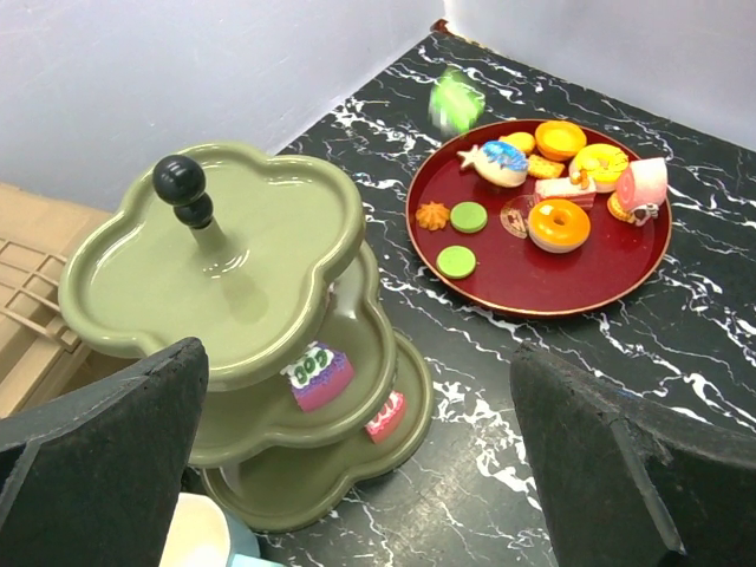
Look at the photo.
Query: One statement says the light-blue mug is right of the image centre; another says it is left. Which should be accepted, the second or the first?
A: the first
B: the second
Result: B
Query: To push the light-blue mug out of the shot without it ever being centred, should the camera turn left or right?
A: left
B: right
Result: B
